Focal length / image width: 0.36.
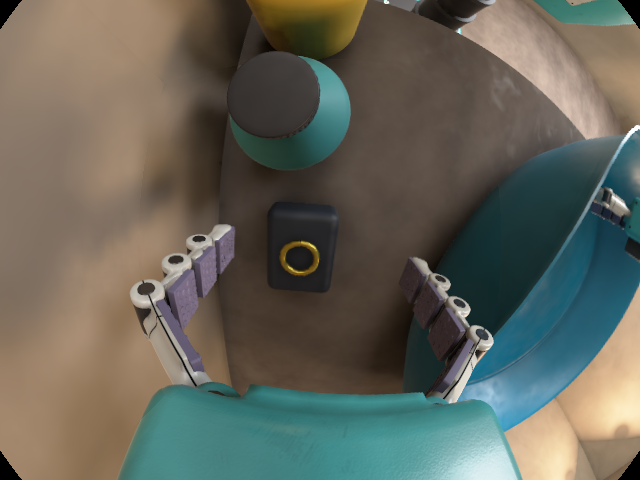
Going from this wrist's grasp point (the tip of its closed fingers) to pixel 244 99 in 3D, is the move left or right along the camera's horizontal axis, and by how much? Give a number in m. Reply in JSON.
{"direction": "left", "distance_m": 0.036}

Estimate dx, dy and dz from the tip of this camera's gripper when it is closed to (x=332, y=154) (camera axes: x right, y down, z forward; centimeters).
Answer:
(1.2, -10.4, 9.0)

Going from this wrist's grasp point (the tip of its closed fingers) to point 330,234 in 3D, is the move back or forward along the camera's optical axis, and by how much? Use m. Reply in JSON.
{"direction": "forward", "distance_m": 0.083}

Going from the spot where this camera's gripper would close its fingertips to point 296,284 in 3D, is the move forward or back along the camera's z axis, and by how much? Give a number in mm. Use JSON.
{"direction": "forward", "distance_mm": 106}

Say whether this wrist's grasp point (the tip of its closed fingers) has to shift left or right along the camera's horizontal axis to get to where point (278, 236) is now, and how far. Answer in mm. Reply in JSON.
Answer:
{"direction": "left", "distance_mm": 43}

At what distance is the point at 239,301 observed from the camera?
1.049 ft

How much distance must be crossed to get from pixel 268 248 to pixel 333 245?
6.9cm

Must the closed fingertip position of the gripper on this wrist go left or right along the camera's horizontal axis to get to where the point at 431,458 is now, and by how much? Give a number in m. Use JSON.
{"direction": "right", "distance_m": 0.020}

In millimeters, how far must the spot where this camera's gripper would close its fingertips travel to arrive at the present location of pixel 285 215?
90

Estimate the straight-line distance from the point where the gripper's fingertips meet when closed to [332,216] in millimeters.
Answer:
86

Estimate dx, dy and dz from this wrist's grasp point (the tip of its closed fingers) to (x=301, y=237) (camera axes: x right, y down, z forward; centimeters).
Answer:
(-2.0, -1.4, 8.3)

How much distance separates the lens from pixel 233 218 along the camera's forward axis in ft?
0.879

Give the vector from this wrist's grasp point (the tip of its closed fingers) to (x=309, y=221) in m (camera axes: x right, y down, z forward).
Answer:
(-0.011, -0.029, 0.076)

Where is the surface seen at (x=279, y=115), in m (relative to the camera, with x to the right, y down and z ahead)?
(-0.018, -0.056, 0.092)

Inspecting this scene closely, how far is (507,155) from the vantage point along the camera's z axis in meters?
0.232

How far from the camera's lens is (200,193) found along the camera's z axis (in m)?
0.202

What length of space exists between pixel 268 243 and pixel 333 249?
6.9cm

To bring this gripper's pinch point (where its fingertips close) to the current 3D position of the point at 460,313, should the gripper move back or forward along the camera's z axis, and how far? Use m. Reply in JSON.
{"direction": "back", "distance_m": 0.052}

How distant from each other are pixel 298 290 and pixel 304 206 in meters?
0.096

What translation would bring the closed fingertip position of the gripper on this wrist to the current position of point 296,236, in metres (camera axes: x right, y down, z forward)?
(-0.025, -0.015, 0.083)
